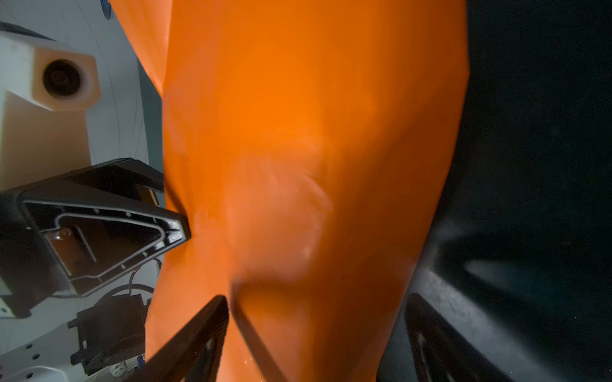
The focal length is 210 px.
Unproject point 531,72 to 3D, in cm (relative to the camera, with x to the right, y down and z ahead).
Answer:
(8.0, -3.8, 7.8)

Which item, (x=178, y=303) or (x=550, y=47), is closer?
(x=550, y=47)

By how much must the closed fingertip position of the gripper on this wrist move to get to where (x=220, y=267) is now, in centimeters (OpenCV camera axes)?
(-4.5, -1.2, 1.1)

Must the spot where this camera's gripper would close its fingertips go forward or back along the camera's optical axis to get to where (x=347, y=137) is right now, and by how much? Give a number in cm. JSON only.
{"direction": "back", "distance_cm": 4.2}

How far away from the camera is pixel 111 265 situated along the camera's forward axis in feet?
0.43

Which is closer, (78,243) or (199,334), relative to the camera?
(199,334)

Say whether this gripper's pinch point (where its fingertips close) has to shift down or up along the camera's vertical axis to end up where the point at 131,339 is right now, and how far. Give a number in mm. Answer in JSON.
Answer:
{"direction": "down", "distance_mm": 166}

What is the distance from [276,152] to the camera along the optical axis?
6.2cm

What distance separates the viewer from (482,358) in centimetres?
5.8

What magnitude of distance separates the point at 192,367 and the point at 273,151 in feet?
0.25

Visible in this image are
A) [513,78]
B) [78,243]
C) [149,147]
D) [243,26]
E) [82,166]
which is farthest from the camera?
[149,147]

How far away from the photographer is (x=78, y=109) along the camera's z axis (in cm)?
13.4

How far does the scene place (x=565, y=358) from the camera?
0.08 metres

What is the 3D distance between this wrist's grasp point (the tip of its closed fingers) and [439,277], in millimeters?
66

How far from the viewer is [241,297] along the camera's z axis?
9.3 centimetres

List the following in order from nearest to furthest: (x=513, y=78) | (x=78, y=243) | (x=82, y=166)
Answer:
(x=513, y=78)
(x=78, y=243)
(x=82, y=166)

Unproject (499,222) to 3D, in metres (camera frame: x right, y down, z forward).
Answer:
(0.078, 0.015, 0.090)

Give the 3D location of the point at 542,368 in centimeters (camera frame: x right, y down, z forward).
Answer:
(9.2, 7.0, 8.6)

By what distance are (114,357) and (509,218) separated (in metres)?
0.47

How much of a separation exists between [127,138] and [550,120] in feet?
2.38

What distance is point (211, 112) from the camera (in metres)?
0.08

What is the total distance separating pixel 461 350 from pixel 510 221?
55 millimetres

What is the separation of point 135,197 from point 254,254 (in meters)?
0.14

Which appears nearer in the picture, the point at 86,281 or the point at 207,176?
the point at 207,176

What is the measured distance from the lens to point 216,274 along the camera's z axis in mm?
110

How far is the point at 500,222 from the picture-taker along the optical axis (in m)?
0.09

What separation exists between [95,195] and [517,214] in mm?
214
